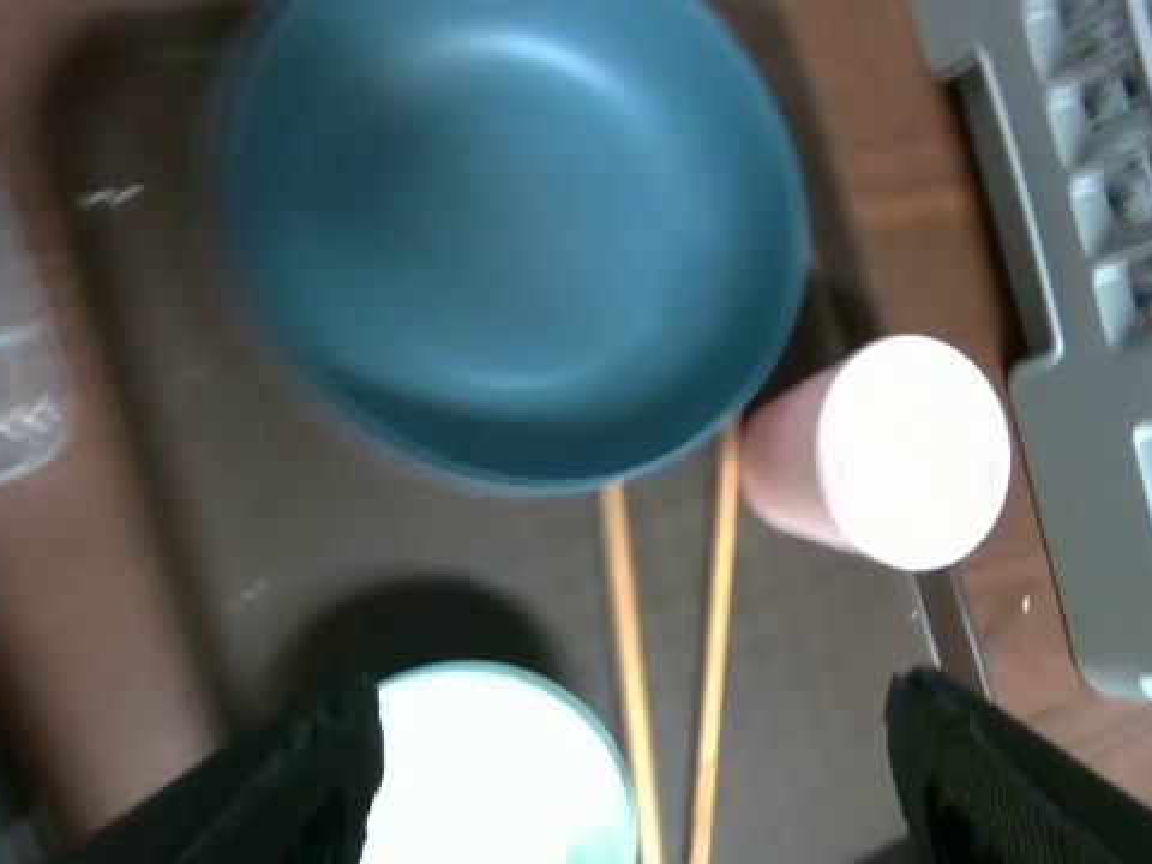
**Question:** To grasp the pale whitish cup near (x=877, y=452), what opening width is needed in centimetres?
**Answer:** It measures about 8.9 cm.

